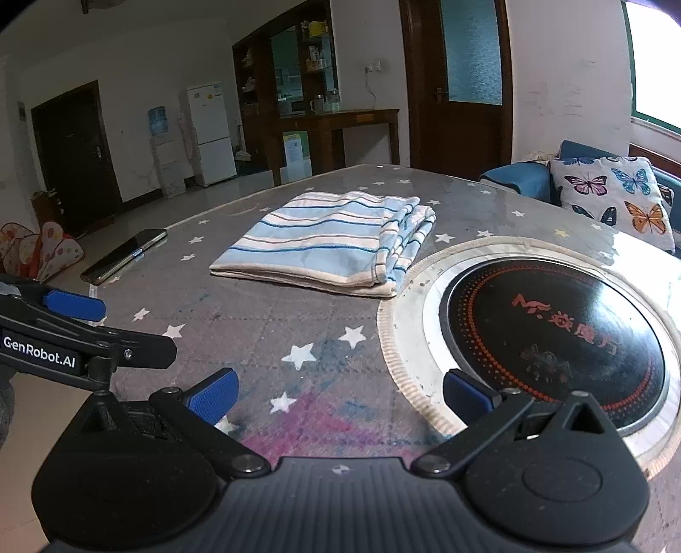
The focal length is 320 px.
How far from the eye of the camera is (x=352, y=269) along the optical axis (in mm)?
278

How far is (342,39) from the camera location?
85.49 inches

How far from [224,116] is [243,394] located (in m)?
4.786

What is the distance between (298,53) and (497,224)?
11.889 feet

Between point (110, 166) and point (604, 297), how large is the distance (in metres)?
5.112

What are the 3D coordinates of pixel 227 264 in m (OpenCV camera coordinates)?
(-0.120, -0.033, 0.324)

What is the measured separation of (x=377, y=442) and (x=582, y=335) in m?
0.199

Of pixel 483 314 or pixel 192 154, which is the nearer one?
pixel 483 314

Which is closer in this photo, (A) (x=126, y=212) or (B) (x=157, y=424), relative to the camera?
(B) (x=157, y=424)

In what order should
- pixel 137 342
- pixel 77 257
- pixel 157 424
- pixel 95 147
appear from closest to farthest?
1. pixel 157 424
2. pixel 137 342
3. pixel 77 257
4. pixel 95 147

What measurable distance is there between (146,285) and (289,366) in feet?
0.820

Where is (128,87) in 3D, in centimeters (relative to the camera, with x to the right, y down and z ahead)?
(-306.4, -300.9, 305.0)

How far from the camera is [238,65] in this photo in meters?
3.944

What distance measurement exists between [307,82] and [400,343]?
12.064 feet

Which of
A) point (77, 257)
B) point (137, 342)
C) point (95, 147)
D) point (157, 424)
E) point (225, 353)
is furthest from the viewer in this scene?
point (95, 147)

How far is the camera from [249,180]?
407.6cm

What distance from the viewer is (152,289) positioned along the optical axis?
13.09 inches

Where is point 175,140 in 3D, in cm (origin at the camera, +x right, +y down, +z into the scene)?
(-247.9, -233.1, 389.3)

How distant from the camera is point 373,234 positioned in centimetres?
31.8

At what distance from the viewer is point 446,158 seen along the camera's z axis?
2.254 metres

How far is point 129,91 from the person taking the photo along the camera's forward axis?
3.094m

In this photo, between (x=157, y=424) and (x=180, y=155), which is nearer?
(x=157, y=424)

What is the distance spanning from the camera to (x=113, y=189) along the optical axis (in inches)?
139.88
